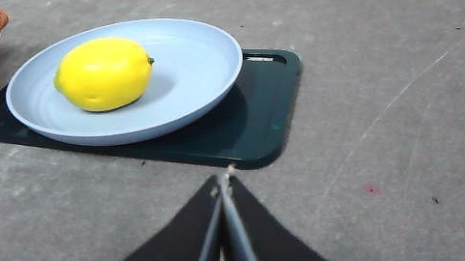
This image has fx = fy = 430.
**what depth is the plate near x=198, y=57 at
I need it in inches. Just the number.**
16

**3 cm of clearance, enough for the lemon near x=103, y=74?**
No

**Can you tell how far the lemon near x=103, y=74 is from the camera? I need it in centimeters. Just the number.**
34

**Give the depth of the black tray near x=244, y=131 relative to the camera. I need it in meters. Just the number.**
0.33

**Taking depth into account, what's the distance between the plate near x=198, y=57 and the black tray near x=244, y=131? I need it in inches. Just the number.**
4

